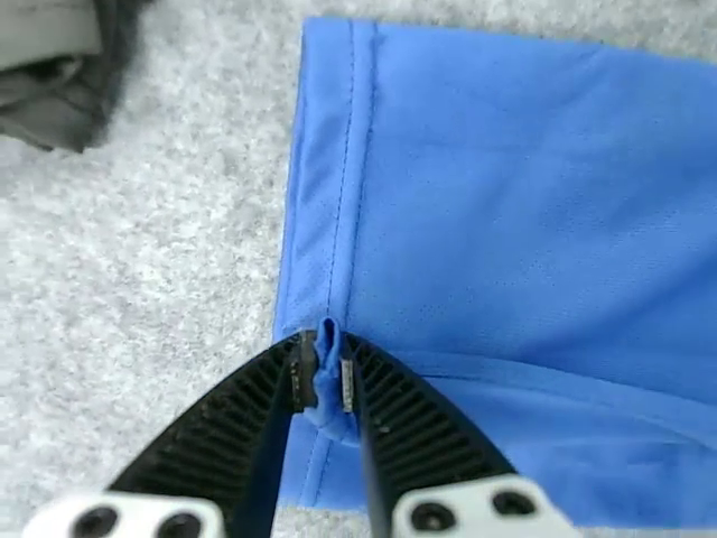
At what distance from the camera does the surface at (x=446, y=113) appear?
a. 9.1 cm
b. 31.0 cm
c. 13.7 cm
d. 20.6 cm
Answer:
c
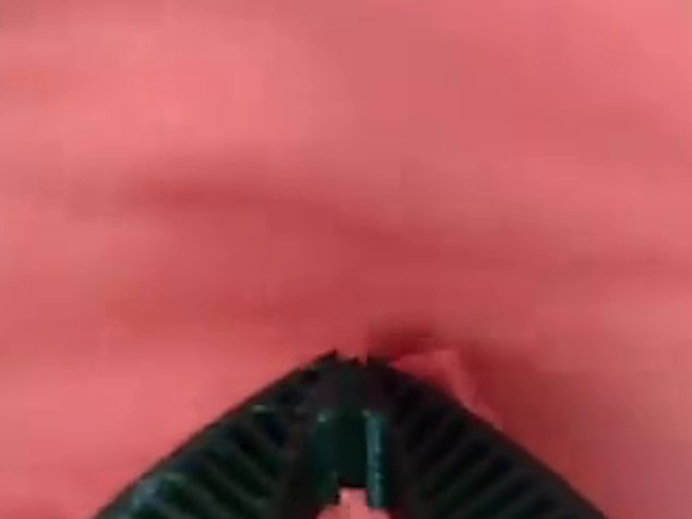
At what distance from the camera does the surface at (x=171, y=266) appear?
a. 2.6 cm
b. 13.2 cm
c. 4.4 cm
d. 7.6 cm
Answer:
b
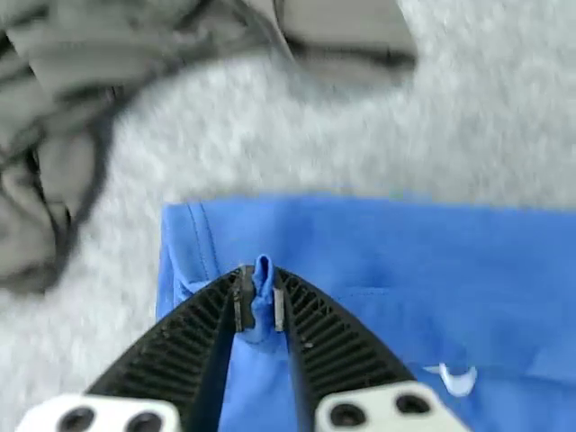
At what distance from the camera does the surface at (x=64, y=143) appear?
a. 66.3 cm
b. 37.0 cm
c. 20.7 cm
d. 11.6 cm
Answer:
c
